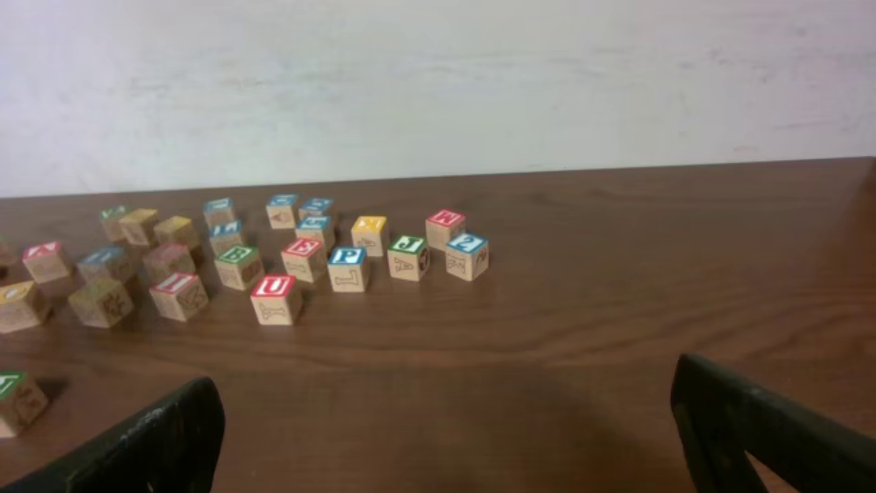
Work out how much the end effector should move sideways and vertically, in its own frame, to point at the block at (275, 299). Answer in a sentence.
The sideways and vertical offset from the gripper's axis to the block at (275, 299) is 13 cm to the left and 12 cm down.
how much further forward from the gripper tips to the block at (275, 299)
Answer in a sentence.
Depth-wise, along the approach, the block at (275, 299) lies in front of the fingers by 24 cm.
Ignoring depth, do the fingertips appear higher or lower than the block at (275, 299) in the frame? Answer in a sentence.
In the frame, the fingertips appear lower than the block at (275, 299).
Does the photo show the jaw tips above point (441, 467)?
Yes.
